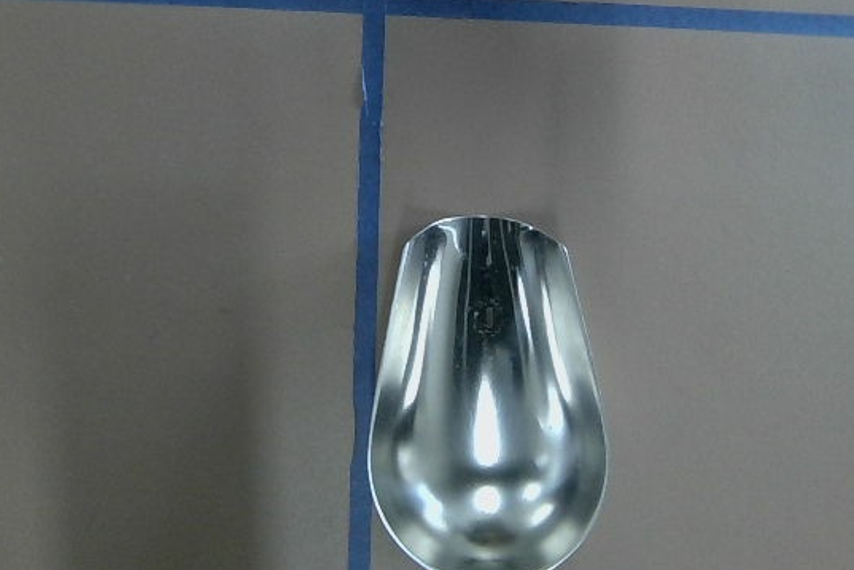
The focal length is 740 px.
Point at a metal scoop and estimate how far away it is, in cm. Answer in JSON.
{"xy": [487, 441], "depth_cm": 31.7}
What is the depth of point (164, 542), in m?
0.33
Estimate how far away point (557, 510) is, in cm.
31.9
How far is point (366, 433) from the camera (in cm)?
33.5
